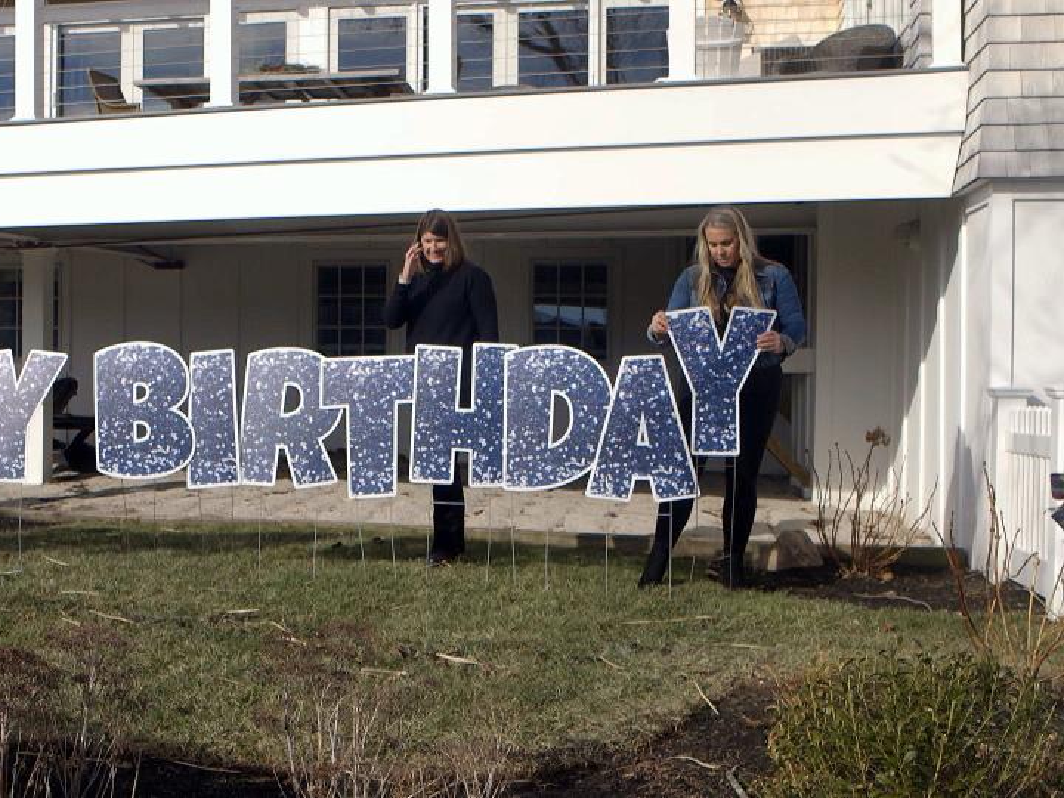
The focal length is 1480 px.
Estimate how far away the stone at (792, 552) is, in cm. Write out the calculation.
Edges: (769, 559), (823, 560)
Real span ≈ 28.7 cm
Span in the image = √((823 − 769)² + (560 − 559)²) = 54 px
Depth = focal length × real span / span in the image = 1480 × 28.7 / 54 = 786.6 cm
